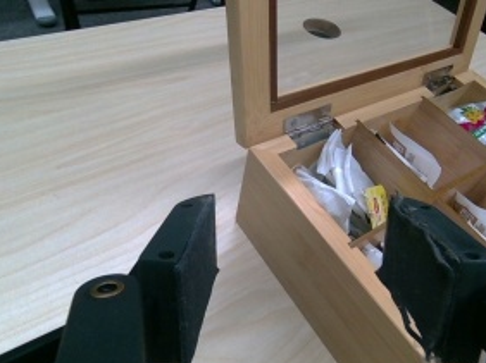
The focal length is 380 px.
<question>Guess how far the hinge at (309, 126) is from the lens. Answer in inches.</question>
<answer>Around 9.3 inches.</answer>
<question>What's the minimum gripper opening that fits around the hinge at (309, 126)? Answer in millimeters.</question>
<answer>Something like 19 millimeters.</answer>
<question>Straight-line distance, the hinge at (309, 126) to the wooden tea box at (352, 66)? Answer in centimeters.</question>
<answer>Roughly 5.3 centimeters in a straight line.</answer>
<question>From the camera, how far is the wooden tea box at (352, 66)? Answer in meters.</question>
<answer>Roughly 0.246 meters from the viewpoint.</answer>
